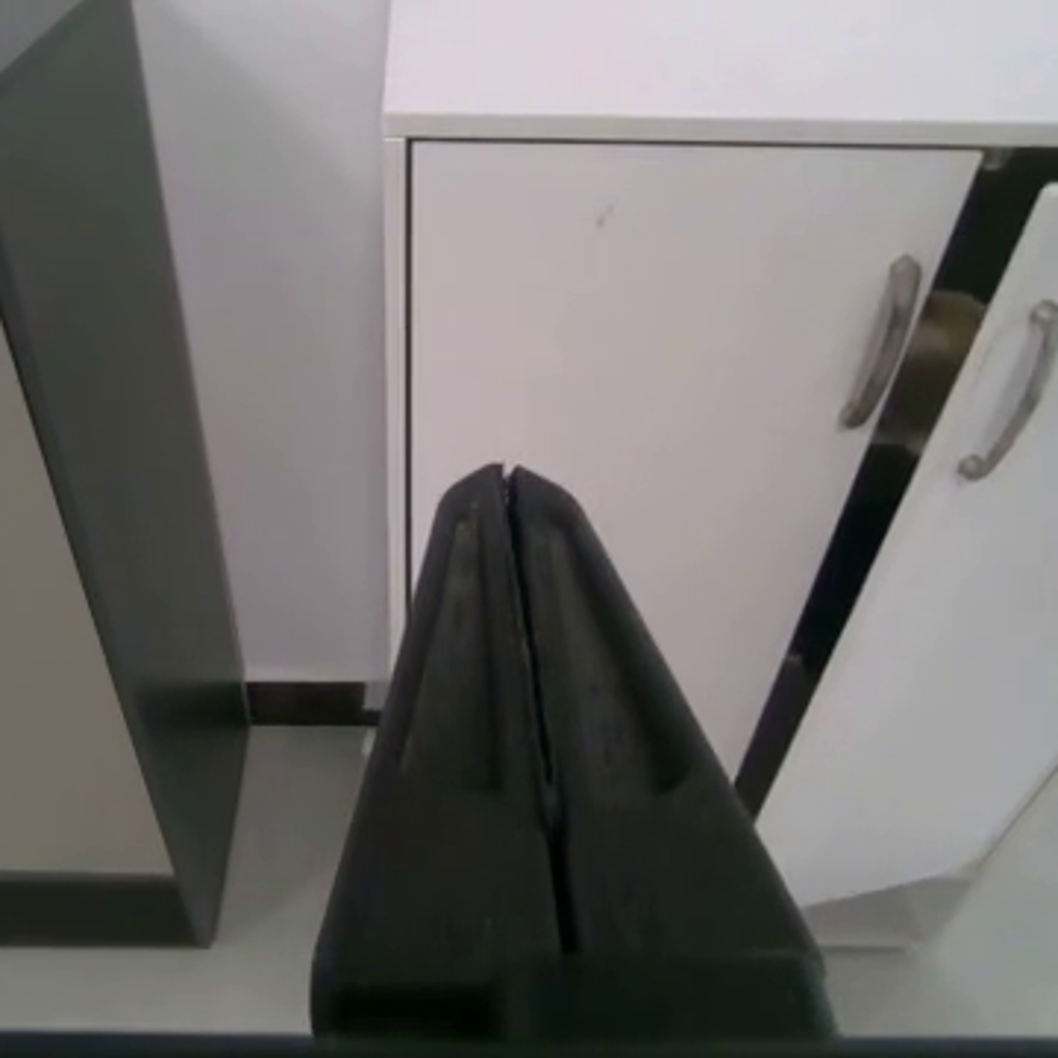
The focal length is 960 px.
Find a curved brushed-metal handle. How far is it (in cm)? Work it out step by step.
Pixel: (886, 351)
Endpoints: (857, 428), (913, 261)
Size in the image = sqrt((913 - 857)**2 + (428 - 261)**2) = 176 px
Actual size ~ 7.8 cm
Depth = focal length * actual size / size in the image = 960 * 7.8 / 176 = 42.5 cm
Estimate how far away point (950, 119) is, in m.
0.37
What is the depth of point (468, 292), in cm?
40.0
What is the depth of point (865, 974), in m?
0.79
